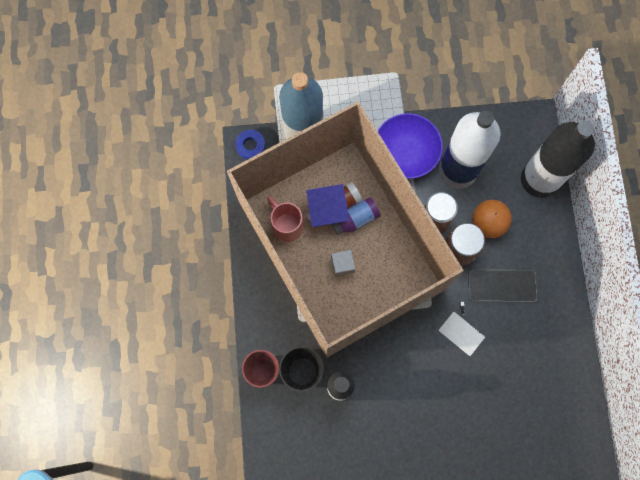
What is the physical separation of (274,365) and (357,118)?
547 millimetres

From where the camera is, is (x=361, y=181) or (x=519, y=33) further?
(x=519, y=33)

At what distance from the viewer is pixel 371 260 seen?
5.524 feet

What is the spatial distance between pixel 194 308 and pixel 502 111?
1.216 m

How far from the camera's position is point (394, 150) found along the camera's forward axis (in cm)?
174.1

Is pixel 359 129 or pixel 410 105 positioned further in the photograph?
pixel 410 105

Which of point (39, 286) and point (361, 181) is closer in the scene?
point (361, 181)

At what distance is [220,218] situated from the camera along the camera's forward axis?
8.377 feet

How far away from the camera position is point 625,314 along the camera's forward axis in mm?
1487

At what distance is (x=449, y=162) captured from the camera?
5.301 feet

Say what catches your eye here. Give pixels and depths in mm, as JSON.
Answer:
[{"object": "card", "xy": [461, 333], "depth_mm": 1648}, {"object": "bottle", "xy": [358, 216], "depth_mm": 1656}]

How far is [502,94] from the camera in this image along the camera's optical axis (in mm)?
2648

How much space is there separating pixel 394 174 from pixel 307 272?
0.989 feet

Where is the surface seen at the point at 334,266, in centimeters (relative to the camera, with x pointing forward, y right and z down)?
(163.7, 3.1, 5.7)

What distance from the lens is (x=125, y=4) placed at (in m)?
2.736

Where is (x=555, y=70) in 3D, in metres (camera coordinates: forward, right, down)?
(2.667, 0.822, -0.592)

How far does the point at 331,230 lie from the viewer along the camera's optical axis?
5.577ft

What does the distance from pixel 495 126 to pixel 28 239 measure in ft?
5.582
